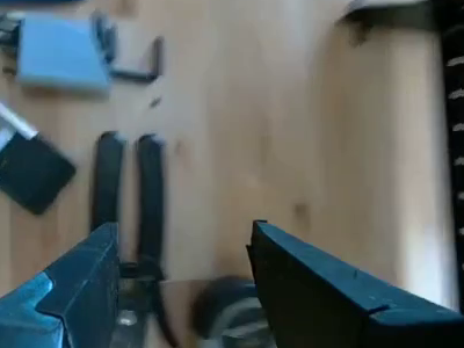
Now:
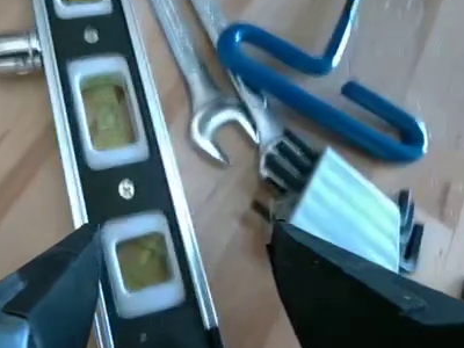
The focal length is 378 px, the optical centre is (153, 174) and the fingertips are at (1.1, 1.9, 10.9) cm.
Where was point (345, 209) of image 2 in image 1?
[53, 44]
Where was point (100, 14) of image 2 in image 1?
out of view
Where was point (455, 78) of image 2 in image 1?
out of view
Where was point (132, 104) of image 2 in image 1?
out of view
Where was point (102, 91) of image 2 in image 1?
out of view
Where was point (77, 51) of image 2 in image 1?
out of view
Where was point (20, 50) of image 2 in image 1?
out of view
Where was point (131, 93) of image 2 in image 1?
out of view
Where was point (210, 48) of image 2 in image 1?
out of view
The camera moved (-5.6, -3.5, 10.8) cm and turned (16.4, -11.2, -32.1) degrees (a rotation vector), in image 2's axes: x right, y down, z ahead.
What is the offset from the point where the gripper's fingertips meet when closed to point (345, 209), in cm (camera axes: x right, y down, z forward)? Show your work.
Match in image 1: (53, 44)
Lens distortion: small
Corrected for the turn = (53, 44) rotated by (-16.4, 11.2, 32.1) degrees = (178, 143)
Disparity in x = 178 - 345 = -167 px
Pixels from centre = 178 - 153 = 25 px
Depth = (focal length × move right - pixels from centre × move ahead) / disparity = (378 × (-5.6) - 25 × 10.8) / (-167) = (-2116.8 - 270) / (-167) = -2386.8 / (-167) = 14.3 cm
Right of the camera = (x - centre x) × depth / focal length = (345 - 153) × 14.3 / 378 = 7.3 cm
Down from the camera = (y - centre y) × depth / focal length = (209 - 174) × 14.3 / 378 = 1.3 cm
From the fingertips = (right, down, depth) - fingertips = (7.3, 1.3, 14.3) - (1.1, 1.9, 10.9) = (6.2, -0.6, 3.4) cm
Is that point where the fingertips would close? no
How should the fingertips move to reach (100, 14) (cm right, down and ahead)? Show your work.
Match in image 1: out of view, so can't triangulate
Estimated depth ≈ 15.2 cm
Right of the camera = (x - centre x) × depth / focal length = (100 - 153) × 15.2 / 378 = -2.1 cm
Down from the camera = (y - centre y) × depth / focal length = (14 - 174) × 15.2 / 378 = -6.4 cm
From the fingertips = (right, down, depth) - fingertips = (-2.1, -6.4, 15.2) - (1.1, 1.9, 10.9) = (-3.2, -8.3, 4.3) cm
Is that point where the fingertips would close? no
